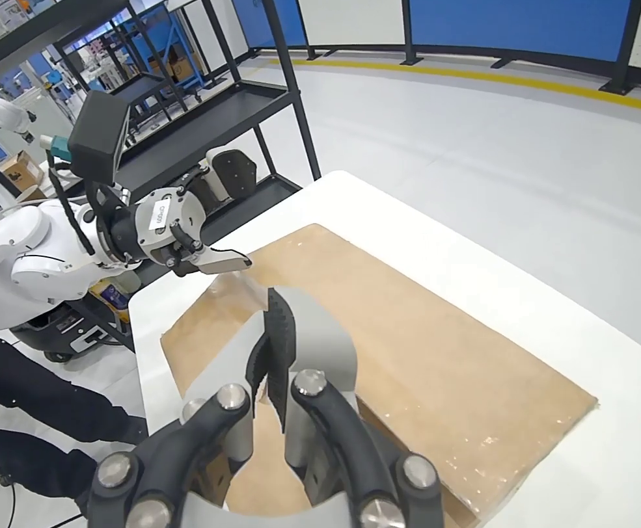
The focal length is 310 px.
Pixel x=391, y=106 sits 2355 millimetres from the camera.
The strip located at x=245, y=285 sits 355 millimetres from the camera.
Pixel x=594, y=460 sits 308 millimetres from the camera.
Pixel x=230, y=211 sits 1226 millimetres from the camera.
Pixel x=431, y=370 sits 244 millimetres from the camera.
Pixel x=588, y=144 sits 1593 millimetres from the camera.
